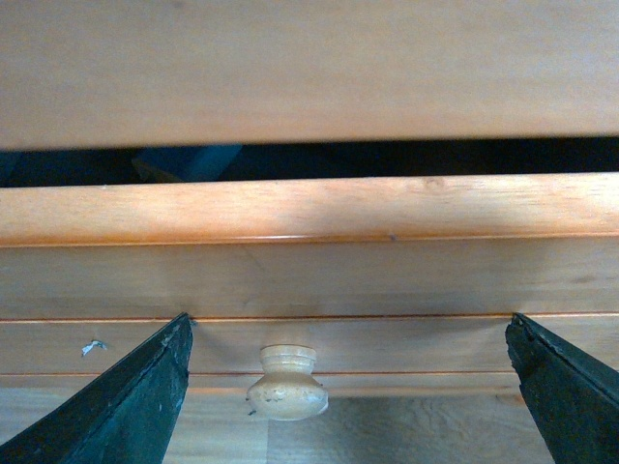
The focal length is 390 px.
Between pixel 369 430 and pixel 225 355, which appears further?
pixel 369 430

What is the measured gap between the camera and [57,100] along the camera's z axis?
0.06 metres

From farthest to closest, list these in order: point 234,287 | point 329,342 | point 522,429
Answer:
point 522,429
point 329,342
point 234,287

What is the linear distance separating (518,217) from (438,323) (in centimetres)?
4.2

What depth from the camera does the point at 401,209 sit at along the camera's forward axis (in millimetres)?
65

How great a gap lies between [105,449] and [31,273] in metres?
0.04

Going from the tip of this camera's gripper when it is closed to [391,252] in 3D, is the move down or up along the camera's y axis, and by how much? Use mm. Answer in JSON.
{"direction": "up", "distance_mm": 20}

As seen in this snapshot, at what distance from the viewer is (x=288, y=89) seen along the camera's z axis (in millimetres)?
61

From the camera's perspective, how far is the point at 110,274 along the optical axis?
0.08 metres

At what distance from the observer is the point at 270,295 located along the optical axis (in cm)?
8.6

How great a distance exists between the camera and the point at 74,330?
0.10 m

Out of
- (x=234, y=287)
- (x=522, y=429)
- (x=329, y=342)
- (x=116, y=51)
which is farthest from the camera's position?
(x=522, y=429)

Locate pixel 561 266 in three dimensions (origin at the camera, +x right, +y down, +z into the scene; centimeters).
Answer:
(4.9, 0.6, 7.5)

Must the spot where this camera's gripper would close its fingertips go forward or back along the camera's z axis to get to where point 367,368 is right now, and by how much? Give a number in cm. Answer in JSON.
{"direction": "forward", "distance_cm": 3.5}

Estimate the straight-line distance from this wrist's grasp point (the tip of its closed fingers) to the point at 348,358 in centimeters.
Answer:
3.1

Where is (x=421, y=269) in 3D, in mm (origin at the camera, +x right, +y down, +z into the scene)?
(21, 6, 74)

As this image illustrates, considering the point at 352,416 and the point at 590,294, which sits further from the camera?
the point at 352,416

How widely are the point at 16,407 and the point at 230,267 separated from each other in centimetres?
52.9

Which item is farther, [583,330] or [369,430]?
[369,430]

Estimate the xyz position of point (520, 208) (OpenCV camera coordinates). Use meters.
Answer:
(0.036, -0.005, 0.065)

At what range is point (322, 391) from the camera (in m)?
0.10

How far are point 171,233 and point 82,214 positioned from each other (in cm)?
1.6

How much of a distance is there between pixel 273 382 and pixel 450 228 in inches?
2.51

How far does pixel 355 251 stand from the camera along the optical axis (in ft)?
0.23

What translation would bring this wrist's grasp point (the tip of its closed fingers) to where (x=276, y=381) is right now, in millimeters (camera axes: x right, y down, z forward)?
(-17, 16, 2)

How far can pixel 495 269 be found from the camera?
0.248 feet
